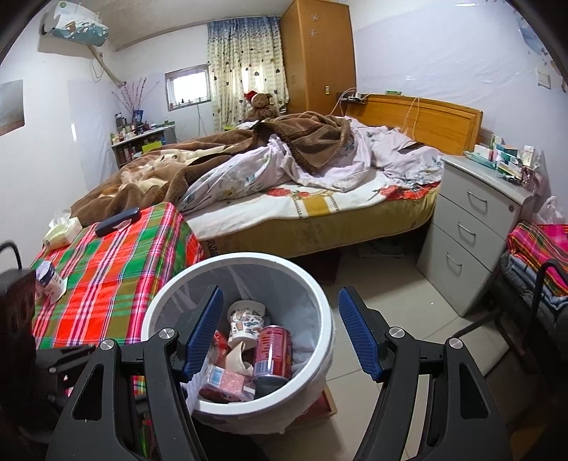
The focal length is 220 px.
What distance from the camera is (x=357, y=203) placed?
73.0 cm

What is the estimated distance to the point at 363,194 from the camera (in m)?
0.774

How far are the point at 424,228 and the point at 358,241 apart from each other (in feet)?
1.350

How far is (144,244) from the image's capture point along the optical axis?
401 mm

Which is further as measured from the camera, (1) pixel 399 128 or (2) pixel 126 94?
(2) pixel 126 94

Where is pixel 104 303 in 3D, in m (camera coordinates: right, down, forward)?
(-0.286, 0.112, 0.263)

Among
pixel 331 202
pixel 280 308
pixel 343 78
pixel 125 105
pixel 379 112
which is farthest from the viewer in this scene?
pixel 125 105

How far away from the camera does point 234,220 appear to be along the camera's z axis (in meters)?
0.690

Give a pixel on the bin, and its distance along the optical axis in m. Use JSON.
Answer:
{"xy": [328, 319], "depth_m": 0.229}

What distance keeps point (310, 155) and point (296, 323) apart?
2.589 feet

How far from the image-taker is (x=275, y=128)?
0.913 m

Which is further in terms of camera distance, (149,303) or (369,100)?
(369,100)

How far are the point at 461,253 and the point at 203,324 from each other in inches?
36.99

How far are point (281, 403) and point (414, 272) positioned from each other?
1.015m

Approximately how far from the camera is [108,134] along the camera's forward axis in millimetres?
1713

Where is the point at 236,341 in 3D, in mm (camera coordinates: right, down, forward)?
(-64, 162, 303)

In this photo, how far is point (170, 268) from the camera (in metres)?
0.383

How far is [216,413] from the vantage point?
0.473 feet

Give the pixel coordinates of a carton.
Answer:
[49,281]
